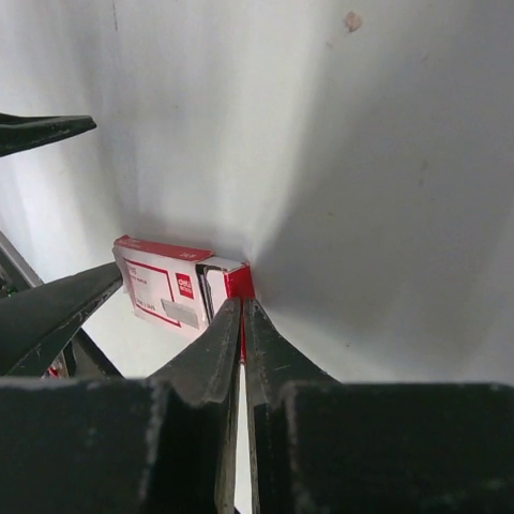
> Tell me whether the jaws would still fall short of the box near (178, 286) once pushed 2 inches along their axis.
Options: No | Yes
No
> Is the box near (178, 286) positioned to the left or right of the gripper in this frame?
Options: left | right
left
